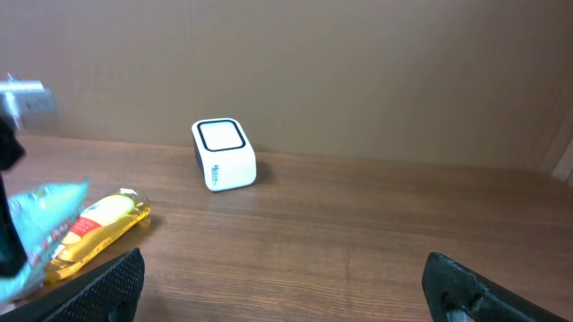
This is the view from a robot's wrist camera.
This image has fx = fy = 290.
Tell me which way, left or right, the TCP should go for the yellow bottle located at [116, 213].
left
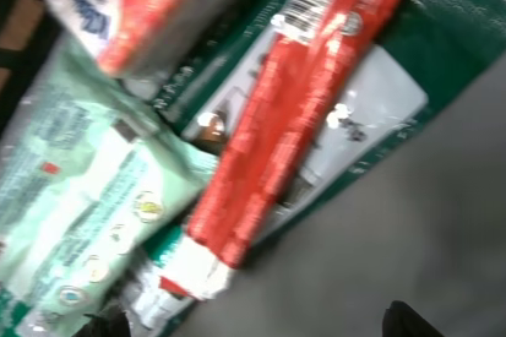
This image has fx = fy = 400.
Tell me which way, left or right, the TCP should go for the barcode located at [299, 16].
right
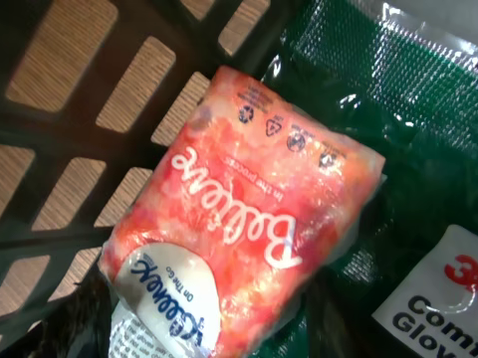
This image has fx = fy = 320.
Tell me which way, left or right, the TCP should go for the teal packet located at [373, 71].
right
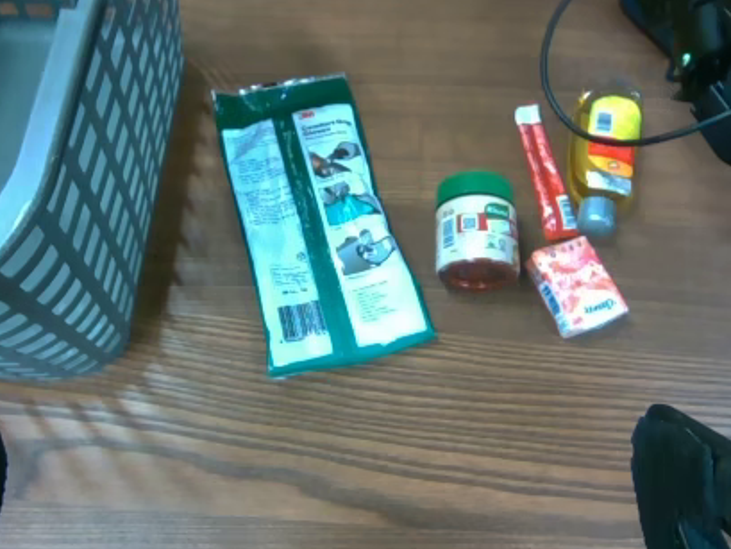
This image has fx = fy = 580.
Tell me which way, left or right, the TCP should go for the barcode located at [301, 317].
left
